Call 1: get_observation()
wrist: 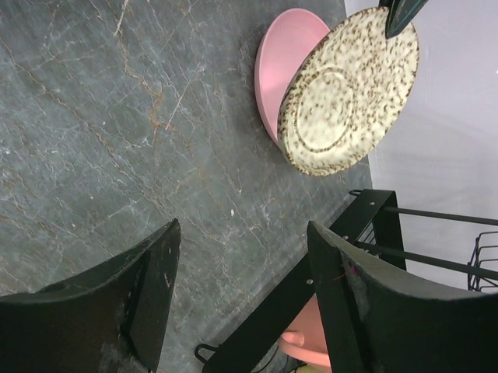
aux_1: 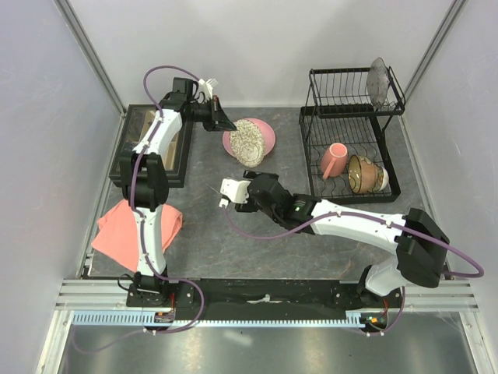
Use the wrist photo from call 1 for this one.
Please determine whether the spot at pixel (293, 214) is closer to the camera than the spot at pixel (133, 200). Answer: No
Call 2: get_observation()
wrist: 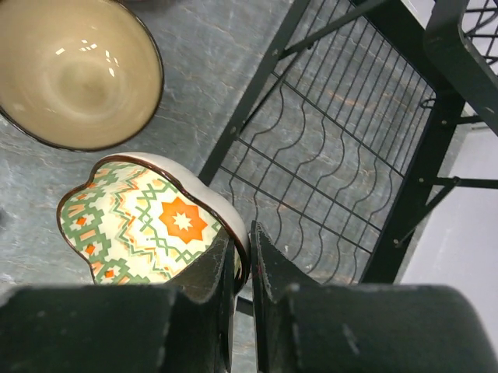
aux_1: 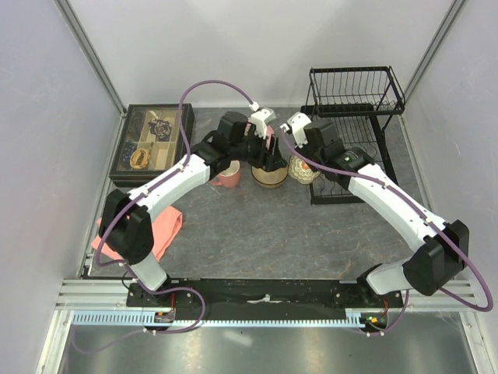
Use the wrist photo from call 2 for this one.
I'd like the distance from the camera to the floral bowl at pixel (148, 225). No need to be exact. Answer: It's 172 millimeters away.
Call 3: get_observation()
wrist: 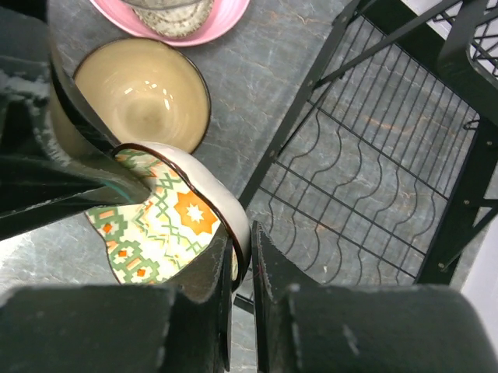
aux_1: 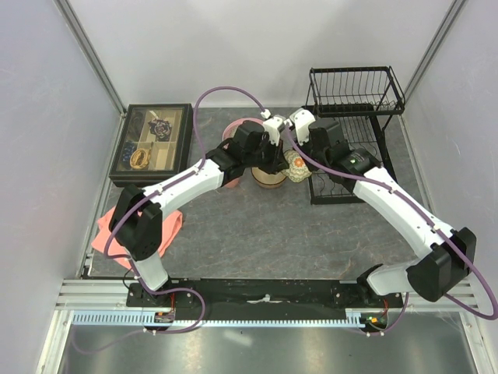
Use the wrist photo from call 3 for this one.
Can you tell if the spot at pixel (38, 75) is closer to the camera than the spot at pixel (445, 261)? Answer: Yes
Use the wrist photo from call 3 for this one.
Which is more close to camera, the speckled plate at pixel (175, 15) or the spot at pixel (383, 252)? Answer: The speckled plate at pixel (175, 15) is the nearer one.
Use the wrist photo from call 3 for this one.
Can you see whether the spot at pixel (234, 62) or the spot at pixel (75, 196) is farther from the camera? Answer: I think the spot at pixel (234, 62).
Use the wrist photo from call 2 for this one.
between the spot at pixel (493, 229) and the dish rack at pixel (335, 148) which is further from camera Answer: The spot at pixel (493, 229) is deeper.
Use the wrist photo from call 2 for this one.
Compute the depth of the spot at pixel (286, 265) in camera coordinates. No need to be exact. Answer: Estimated at 92 millimeters.
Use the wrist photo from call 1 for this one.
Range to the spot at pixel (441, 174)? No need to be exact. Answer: 547 millimeters or so.
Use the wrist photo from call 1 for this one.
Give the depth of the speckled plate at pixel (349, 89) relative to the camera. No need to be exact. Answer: Roughly 250 millimeters.
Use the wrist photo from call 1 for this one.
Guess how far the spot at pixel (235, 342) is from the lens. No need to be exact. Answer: Its depth is about 319 millimeters.
